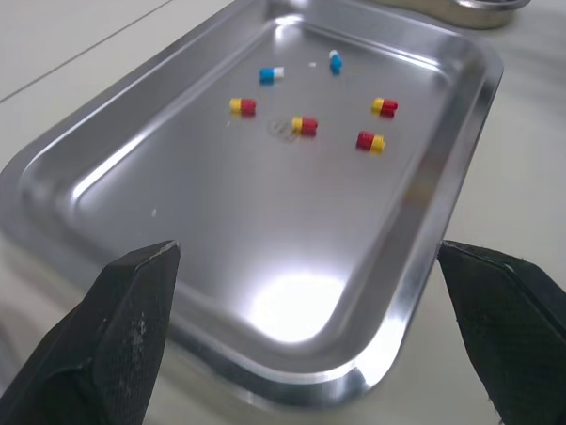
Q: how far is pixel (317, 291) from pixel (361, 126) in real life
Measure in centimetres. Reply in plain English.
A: Estimated: 12.7 cm.
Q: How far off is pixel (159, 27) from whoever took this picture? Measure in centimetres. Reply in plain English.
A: Maybe 30.4 cm.
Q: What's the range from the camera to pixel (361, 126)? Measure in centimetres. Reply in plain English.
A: It's about 25.0 cm away.
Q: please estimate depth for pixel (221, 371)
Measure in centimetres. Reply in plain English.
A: Looks like 12.7 cm.
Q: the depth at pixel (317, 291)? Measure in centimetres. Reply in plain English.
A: Looks like 17.5 cm.
